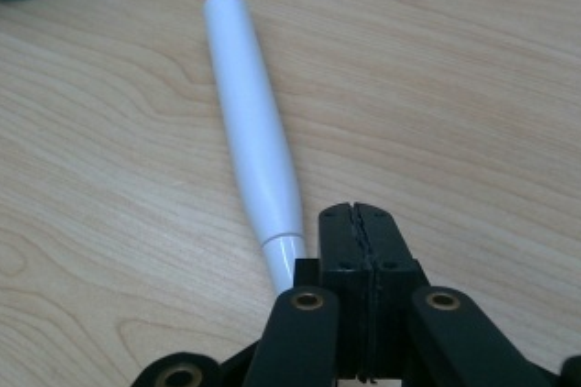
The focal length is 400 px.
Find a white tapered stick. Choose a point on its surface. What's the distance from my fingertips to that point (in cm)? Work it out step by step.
Where the fingertips would meet: pixel (349, 233), depth: about 11.2 cm
White tapered stick: pixel (252, 129), depth: about 17.0 cm
Ahead = object depth - fingertip depth = 17.0 - 11.2 = 5.8 cm
Right of the fingertips: about -3.7 cm
Down from the fingertips: about -4.1 cm
Distance = sqrt(ahead^2 + right^2 + down^2) = sqrt(5.8^2 + (-3.7)^2 + (-4.1)^2) = 8.0 cm
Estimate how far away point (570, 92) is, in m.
0.187
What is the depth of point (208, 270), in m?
0.158
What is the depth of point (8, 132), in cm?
20.6
